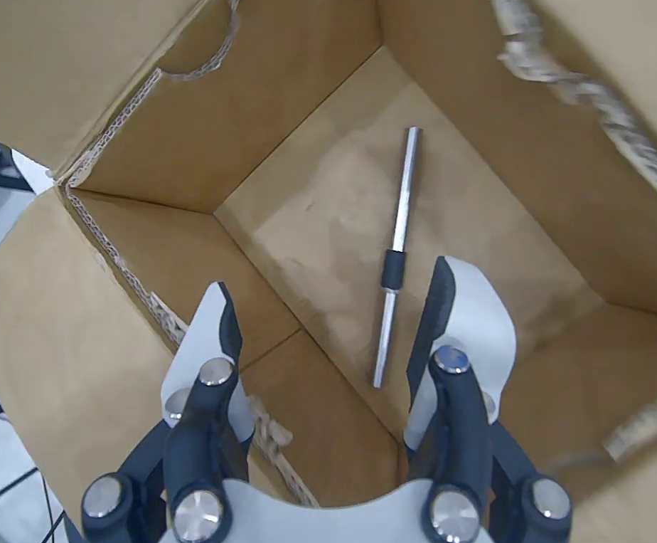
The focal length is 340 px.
Q: i need the depth for the surface at (102,216)
a: 10 centimeters
b: 21 centimeters
A: b
Q: Depth of the surface at (576,458) from the viewer?
a: 27 centimeters
b: 17 centimeters
c: 11 centimeters
d: 44 centimeters
A: b
Q: what is distance of the surface at (246,318) to the camera
a: 18 centimeters
b: 12 centimeters
c: 8 centimeters
d: 26 centimeters
A: d
Q: Measured from the camera, is the surface at (224,142) farther than the surface at (75,34)?
a: Yes
b: No
A: a
